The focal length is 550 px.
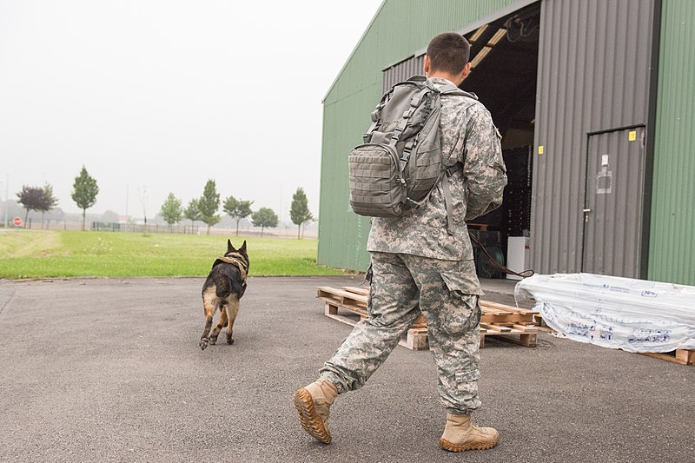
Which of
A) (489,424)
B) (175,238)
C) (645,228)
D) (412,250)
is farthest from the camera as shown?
(175,238)

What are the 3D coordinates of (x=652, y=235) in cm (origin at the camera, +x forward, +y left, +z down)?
(728, -403, 6)

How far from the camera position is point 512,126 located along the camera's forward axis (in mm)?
16812

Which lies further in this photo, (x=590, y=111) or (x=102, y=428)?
(x=590, y=111)

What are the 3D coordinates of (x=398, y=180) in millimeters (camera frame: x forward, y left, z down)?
(2775, -256, -258)

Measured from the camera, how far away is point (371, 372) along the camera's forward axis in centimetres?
295

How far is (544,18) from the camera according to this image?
9102 millimetres

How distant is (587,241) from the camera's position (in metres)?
8.21

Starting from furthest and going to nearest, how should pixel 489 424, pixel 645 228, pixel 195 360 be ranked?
pixel 645 228, pixel 195 360, pixel 489 424

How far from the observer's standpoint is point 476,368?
9.57ft

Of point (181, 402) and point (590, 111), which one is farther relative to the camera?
point (590, 111)

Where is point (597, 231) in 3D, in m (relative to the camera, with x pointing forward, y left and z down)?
(8.06, -3.66, 0.00)

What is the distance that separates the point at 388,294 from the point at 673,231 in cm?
564

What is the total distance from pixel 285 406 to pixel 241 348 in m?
1.92

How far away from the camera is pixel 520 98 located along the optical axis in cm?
1642

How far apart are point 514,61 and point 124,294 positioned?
10.9m

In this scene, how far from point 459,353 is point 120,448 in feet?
5.94

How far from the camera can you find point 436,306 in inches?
113

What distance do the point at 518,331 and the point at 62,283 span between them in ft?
32.4

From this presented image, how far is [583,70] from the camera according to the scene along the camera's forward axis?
8.34 meters

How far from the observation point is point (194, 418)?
3334 mm

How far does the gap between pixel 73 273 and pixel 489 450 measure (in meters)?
13.1

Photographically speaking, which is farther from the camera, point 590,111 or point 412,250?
point 590,111
